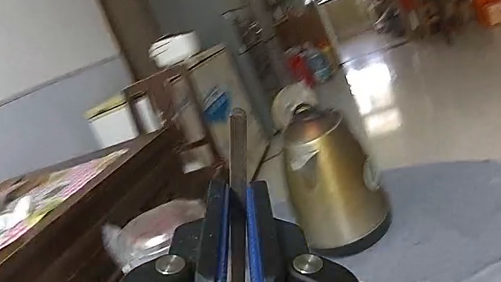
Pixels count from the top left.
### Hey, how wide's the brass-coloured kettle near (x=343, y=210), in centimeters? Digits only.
13.0

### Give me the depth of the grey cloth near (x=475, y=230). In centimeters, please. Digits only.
41.5

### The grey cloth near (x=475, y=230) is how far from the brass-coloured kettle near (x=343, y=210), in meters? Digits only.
0.200

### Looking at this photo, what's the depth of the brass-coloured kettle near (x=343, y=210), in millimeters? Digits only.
500

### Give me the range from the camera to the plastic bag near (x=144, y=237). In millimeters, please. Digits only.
514

